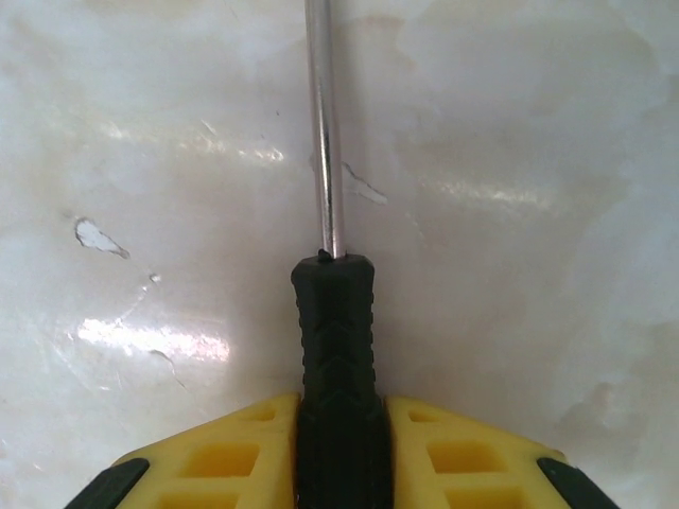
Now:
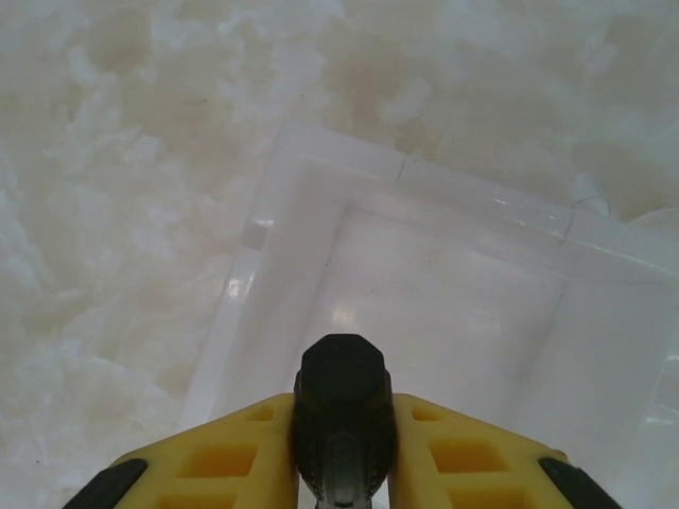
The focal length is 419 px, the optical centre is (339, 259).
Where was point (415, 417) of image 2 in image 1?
on the gripper
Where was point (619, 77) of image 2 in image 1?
out of view
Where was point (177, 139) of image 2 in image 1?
out of view
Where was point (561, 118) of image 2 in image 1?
out of view
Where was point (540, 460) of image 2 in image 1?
on the gripper
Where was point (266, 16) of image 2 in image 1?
out of view
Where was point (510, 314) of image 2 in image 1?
out of view
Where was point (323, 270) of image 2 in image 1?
out of view
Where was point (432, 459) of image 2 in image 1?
on the gripper
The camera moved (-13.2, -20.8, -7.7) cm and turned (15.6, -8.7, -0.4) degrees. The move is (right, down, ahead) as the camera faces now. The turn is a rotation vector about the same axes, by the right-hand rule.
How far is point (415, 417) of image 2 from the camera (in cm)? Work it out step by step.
Same point in image 1: it moves with the camera, so can't triangulate
Depth: about 7.9 cm
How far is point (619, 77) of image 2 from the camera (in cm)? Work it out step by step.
Same point in image 1: out of view, so can't triangulate
Depth: about 17.6 cm
